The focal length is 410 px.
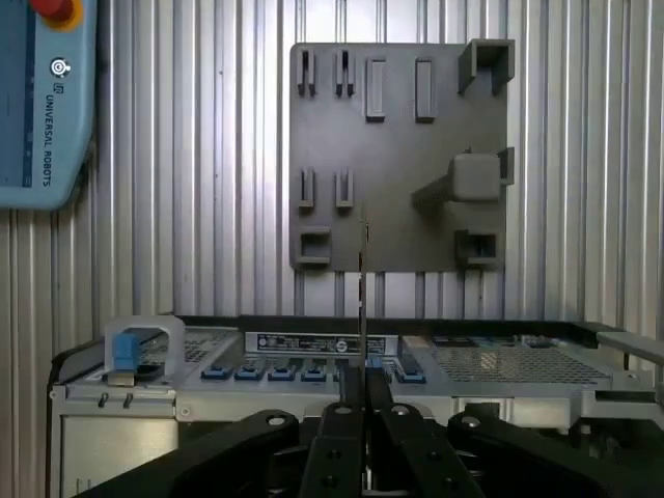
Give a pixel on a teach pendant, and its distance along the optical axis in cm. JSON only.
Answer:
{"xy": [40, 103], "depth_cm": 35.5}

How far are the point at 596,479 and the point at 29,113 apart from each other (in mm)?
459

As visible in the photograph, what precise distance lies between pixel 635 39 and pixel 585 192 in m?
0.16

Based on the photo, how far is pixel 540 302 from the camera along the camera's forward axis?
0.40 m

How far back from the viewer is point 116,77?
0.39 m

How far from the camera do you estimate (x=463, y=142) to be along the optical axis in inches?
15.29

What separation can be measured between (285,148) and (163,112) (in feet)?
0.41

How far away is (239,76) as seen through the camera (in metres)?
0.39

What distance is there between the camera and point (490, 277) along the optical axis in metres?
0.40

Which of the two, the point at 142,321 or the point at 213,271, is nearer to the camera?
the point at 142,321

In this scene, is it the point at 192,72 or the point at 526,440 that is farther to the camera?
the point at 192,72

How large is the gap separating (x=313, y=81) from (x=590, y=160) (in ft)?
0.93

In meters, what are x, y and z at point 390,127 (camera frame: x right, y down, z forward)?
(0.056, -0.120, 0.387)

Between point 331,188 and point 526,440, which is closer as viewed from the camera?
point 526,440

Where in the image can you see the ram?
[362,292]

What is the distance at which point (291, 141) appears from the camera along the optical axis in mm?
387

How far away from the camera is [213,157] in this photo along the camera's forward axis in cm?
39.4

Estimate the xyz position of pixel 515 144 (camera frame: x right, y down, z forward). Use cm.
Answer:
(18.0, -10.7, 39.7)

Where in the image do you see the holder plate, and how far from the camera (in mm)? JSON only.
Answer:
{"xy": [393, 156], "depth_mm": 388}

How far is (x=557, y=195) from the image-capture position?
0.40 m
